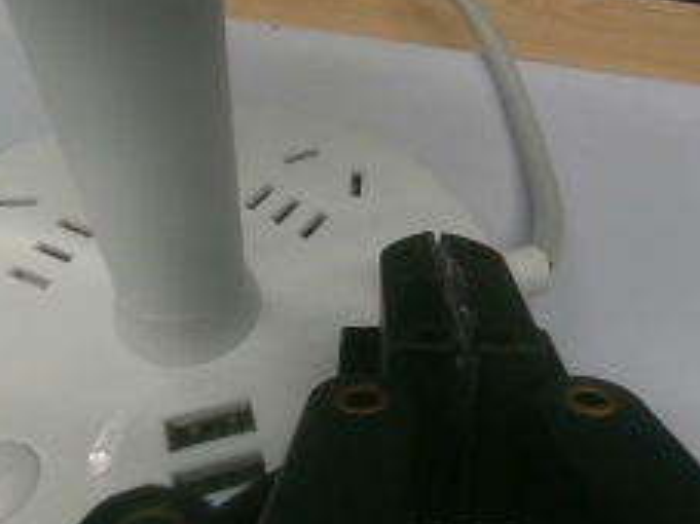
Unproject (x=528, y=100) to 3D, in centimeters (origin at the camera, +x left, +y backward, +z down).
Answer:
(-5.3, -19.8, -4.8)

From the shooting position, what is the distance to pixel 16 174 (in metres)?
0.13

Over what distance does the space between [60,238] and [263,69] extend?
0.356 ft

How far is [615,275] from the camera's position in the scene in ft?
0.54

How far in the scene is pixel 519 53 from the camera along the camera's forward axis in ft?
0.86

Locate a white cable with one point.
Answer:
(504, 90)

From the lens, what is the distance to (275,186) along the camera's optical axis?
0.14 metres

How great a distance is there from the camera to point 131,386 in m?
0.10

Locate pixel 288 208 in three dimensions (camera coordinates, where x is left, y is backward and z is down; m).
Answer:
(0.012, -0.133, -0.011)

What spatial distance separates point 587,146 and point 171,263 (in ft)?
0.47

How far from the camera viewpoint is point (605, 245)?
0.17 m

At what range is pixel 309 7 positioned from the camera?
0.28 metres

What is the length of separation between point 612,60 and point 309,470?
24.9 cm

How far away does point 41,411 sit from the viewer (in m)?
0.10

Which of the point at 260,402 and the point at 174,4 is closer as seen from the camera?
the point at 174,4

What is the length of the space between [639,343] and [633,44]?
0.17 metres

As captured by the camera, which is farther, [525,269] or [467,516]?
[525,269]

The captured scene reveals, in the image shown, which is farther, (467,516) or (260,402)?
(260,402)
